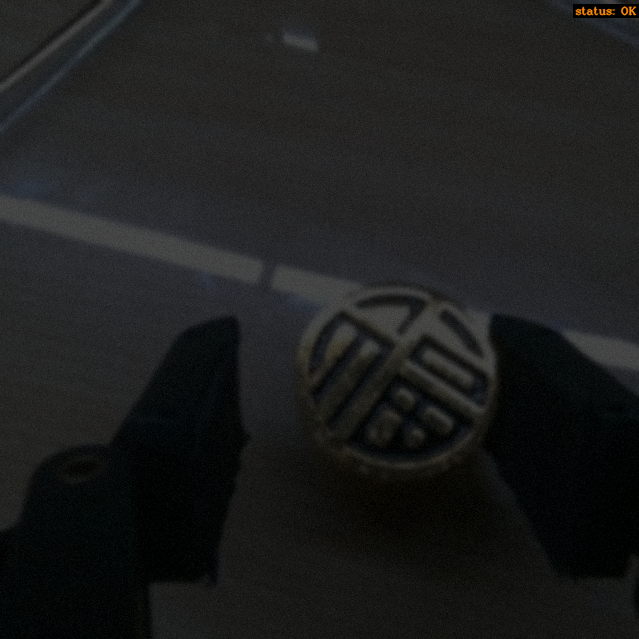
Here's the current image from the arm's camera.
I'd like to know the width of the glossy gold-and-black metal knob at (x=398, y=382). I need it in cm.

2.8 centimetres

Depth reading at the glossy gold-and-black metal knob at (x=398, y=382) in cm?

8.2 centimetres

